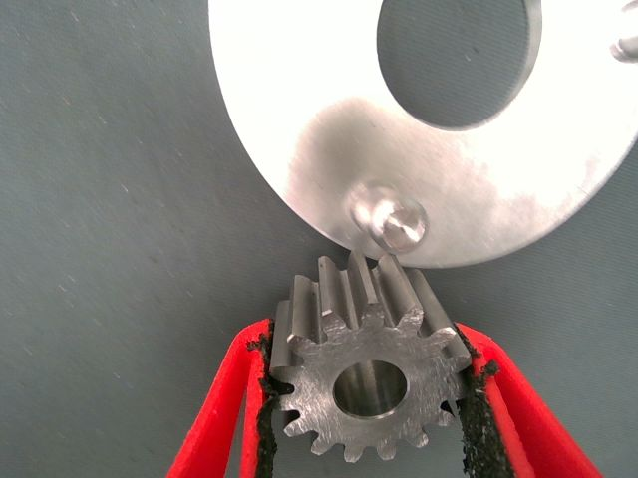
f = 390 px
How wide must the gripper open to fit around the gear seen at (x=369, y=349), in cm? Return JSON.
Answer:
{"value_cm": 4.0}
